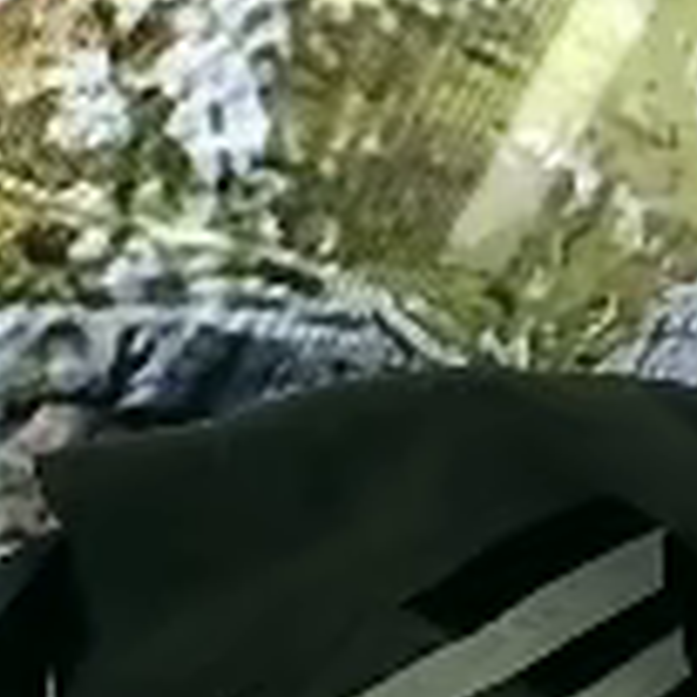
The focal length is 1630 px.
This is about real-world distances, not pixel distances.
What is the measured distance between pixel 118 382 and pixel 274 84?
41 millimetres

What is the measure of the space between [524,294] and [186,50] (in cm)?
6.7

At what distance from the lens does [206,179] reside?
18.8 cm

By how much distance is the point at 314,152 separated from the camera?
0.636ft

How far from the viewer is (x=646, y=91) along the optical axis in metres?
0.22

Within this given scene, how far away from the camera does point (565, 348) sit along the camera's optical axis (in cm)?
23.4

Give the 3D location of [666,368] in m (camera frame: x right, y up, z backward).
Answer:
(0.048, -0.003, -0.248)

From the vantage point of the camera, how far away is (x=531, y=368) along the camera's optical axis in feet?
0.76

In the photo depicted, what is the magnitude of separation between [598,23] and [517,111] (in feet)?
0.05

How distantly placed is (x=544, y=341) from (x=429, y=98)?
0.05m

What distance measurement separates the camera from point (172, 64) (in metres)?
0.18

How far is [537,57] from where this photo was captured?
0.671 ft

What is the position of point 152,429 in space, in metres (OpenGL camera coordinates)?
(-0.024, -0.010, -0.203)

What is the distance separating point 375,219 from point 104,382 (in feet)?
0.13

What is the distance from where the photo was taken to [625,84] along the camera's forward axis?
21.4 cm

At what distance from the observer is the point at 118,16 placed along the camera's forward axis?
172 mm

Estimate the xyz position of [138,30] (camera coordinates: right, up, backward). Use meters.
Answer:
(-0.023, 0.034, -0.174)

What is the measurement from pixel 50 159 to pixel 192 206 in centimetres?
2.0
